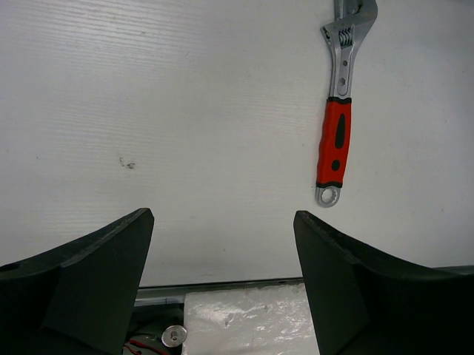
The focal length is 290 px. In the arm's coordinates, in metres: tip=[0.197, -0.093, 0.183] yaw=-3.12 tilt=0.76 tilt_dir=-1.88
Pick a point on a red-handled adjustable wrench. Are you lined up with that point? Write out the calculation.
Red-handled adjustable wrench: pixel (344, 35)
Going straight down, the gripper lands at: (182, 171)
Offset right in the picture ~ 0.179 m
Offset up in the picture ~ 0.149 m
Picture right, in the arm's axes = (cos(yaw), sin(yaw)) = (cos(-3.12), sin(-3.12)) = (-1.000, -0.022)
Picture up, in the arm's axes = (-sin(yaw), cos(yaw)) = (0.022, -1.000)
Move = offset right * picture right + offset up * picture up = 0.179 * (-1.000, -0.022) + 0.149 * (0.022, -1.000) = (-0.176, -0.153) m
Target = tip + move = (0.197, -0.093) + (-0.176, -0.153) = (0.021, -0.246) m
Length of the move = sqrt((-0.176)**2 + (-0.153)**2) = 0.233 m
Lined up (within 0.02 m)? 0.233 >= 0.02, so no
